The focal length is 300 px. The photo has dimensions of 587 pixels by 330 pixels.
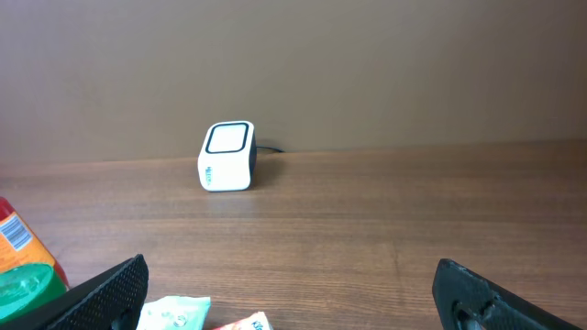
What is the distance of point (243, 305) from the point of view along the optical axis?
30.5 centimetres

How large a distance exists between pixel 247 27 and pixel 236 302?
45.9cm

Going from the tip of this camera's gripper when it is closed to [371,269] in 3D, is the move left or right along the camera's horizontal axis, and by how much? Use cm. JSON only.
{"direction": "right", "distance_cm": 9.1}

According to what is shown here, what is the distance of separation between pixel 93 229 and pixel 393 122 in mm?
559

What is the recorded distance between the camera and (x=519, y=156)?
530 mm

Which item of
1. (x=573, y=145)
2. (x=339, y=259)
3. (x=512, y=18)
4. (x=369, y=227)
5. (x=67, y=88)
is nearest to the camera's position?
(x=339, y=259)

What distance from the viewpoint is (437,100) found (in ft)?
1.85

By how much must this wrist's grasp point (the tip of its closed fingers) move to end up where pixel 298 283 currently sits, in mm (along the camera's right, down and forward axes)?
(9, 96, 230)

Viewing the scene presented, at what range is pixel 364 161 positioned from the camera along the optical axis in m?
0.57

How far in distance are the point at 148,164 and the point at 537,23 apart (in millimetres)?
783

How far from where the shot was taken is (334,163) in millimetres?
576

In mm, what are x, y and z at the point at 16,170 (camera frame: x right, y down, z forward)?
(-656, 17, 706)

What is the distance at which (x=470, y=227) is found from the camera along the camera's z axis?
37.6cm

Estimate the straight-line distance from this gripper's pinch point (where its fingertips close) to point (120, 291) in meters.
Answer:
0.05

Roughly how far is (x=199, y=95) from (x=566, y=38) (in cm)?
66.3

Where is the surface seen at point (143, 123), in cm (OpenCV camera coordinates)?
(-32.4, -9.0, 65.2)

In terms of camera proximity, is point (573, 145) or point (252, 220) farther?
point (573, 145)

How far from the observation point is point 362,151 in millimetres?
611

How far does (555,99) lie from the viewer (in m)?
0.54

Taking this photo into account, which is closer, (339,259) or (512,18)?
(339,259)

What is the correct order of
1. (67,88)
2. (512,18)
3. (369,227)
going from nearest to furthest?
(369,227) < (512,18) < (67,88)

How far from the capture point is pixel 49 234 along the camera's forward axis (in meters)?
0.46

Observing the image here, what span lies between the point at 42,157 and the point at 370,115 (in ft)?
2.56

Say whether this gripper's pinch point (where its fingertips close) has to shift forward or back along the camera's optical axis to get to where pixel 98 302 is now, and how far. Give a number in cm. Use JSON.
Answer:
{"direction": "back", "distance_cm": 2.3}

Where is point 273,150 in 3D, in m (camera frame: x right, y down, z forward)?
(-0.036, -0.029, 0.648)

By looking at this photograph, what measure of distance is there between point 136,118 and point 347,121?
1.495 ft

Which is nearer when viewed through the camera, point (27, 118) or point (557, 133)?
point (557, 133)
